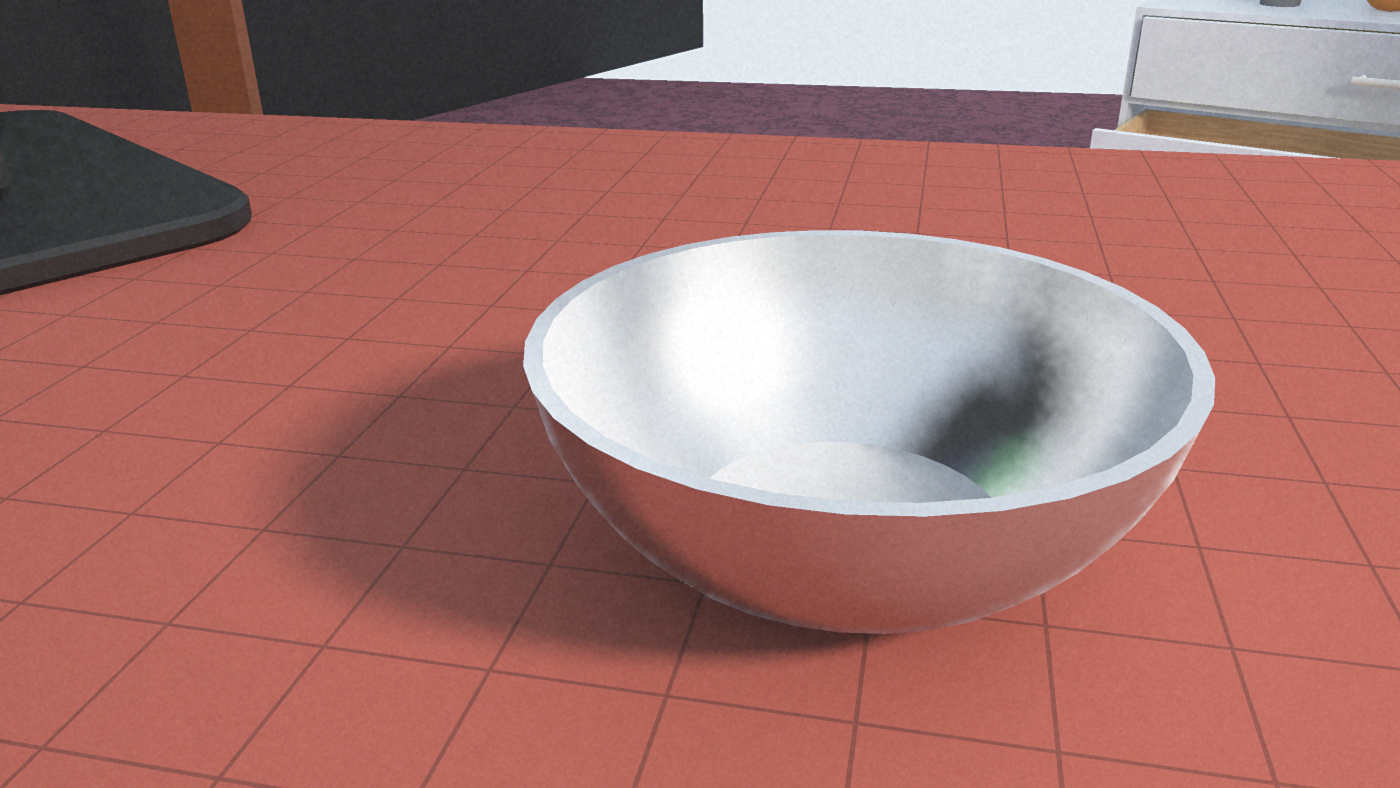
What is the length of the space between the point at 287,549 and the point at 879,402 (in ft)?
0.383

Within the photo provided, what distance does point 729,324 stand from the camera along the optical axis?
0.224m

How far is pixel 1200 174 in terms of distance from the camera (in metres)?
0.409

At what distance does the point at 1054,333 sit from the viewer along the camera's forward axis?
20.7 centimetres

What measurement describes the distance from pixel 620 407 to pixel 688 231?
16.3cm

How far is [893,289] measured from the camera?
22.5 centimetres

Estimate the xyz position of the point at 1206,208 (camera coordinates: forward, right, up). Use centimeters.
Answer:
(37.1, 17.1, 6.3)

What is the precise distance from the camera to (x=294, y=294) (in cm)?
30.9

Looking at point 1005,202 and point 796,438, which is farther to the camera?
point 1005,202

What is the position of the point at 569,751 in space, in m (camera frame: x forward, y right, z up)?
(0.153, -0.018, -0.050)

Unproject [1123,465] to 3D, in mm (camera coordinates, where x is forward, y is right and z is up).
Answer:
(141, 55, -9)

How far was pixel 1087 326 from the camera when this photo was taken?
0.658 ft

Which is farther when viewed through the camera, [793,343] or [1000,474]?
[793,343]

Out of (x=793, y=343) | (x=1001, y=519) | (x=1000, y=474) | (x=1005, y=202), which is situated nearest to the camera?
(x=1001, y=519)

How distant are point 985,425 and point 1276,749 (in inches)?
3.08

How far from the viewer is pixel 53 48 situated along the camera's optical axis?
2985 millimetres

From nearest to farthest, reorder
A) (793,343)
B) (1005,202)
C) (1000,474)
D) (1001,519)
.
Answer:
(1001,519), (1000,474), (793,343), (1005,202)

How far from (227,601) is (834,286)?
129 mm

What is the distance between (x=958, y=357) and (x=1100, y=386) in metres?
0.032

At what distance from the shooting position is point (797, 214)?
37.0cm

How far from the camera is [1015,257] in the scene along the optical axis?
0.212m

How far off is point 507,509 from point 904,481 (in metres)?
0.075
